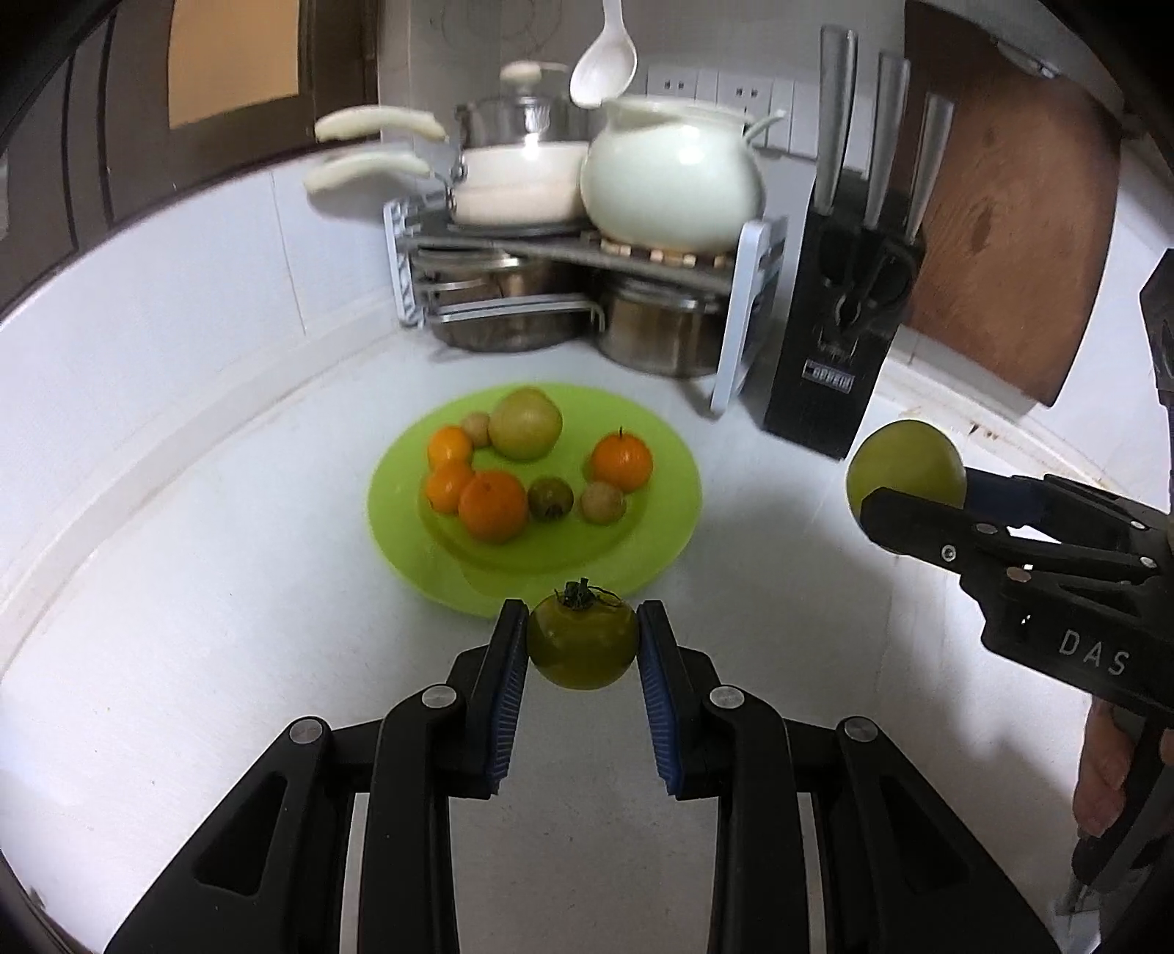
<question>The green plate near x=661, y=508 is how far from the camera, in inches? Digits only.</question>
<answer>10.9</answer>
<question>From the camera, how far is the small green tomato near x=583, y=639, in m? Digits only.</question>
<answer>0.102</answer>
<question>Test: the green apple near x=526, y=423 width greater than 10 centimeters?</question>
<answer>no</answer>
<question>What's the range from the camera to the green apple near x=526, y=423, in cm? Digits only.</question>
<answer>29.6</answer>
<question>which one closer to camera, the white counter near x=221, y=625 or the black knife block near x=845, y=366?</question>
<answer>white counter</answer>
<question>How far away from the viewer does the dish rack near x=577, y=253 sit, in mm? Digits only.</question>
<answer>329</answer>
